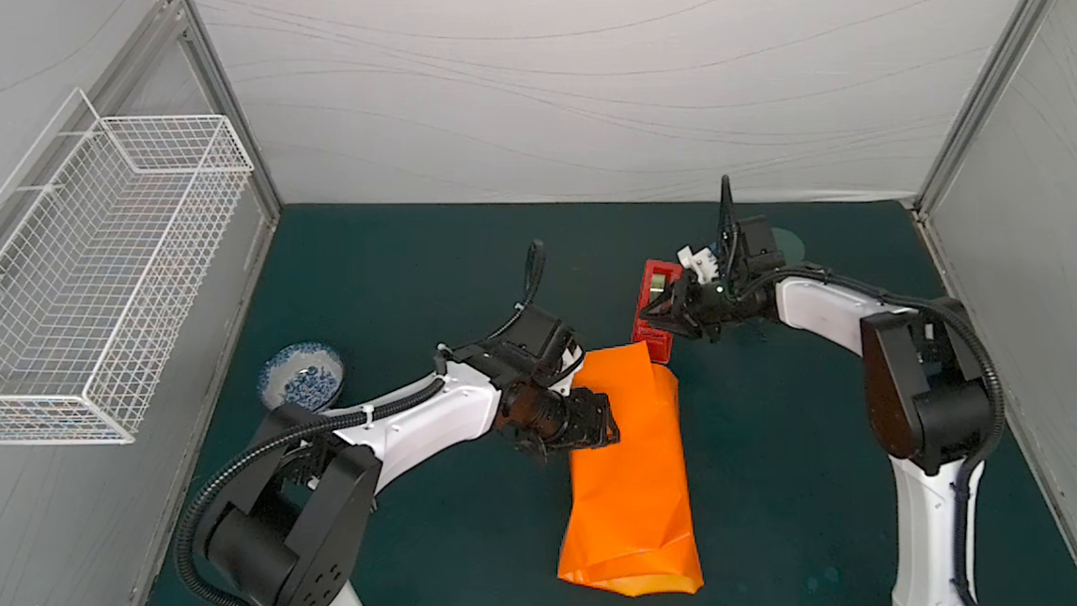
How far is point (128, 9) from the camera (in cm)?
88.3
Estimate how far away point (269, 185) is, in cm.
121.9
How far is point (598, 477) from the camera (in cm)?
84.0
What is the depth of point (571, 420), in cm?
80.6
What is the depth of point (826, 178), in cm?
124.5
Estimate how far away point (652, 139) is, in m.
1.193
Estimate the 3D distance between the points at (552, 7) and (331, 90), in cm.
37.9
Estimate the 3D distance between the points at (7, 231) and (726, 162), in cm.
99.6
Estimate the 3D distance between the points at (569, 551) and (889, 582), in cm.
39.2
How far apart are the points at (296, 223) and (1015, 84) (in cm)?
120.2
